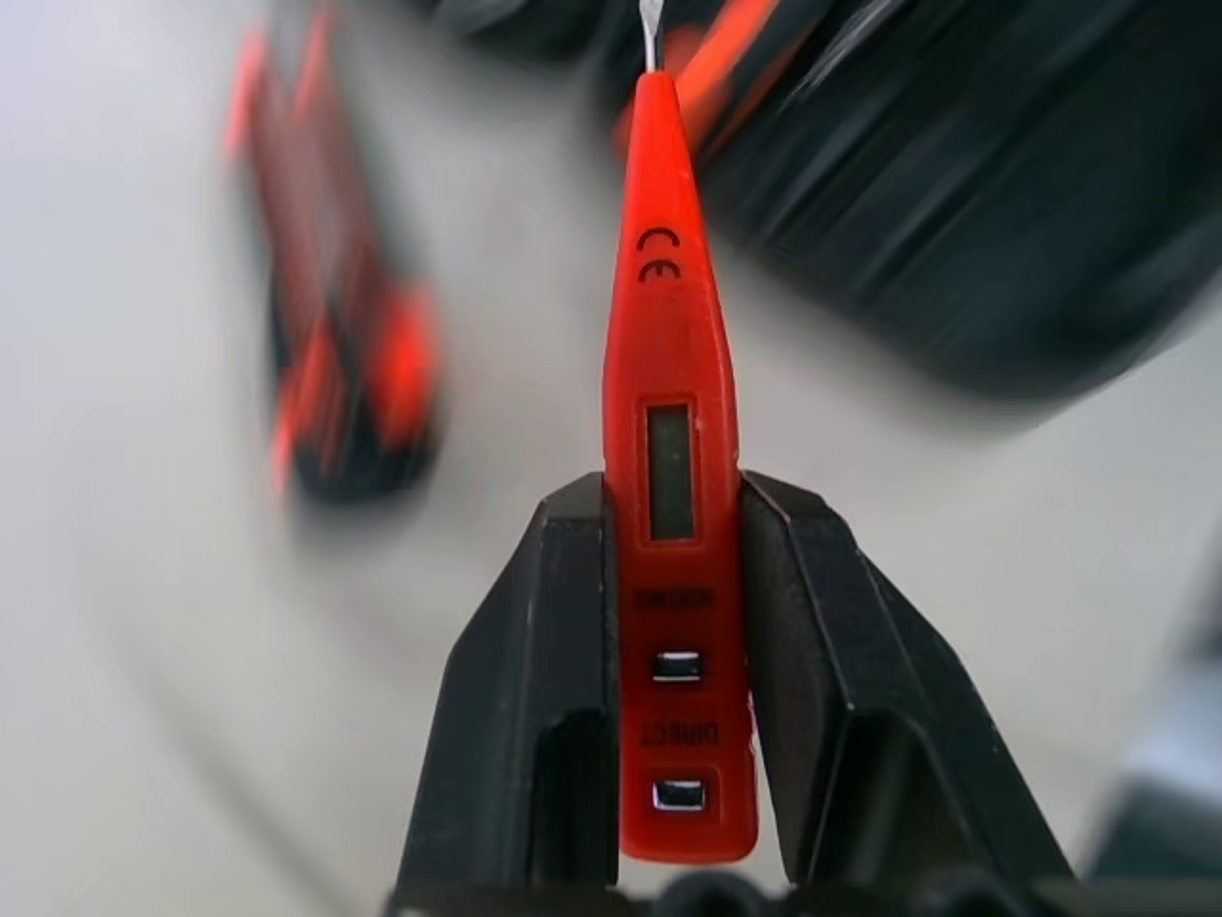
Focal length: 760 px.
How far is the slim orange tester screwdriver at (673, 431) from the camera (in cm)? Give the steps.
True size ≈ 1.5 cm
Opposite edges: (605, 434), (735, 429)
Size in pixels = sqrt((735 - 605)^2 + (434 - 429)^2) = 130 px
Depth = focal length * true size / size in pixels = 760 * 1.5 / 130 = 8.8 cm
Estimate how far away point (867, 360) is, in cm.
15.8
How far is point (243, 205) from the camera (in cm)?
17.8
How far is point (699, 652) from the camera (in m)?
0.085
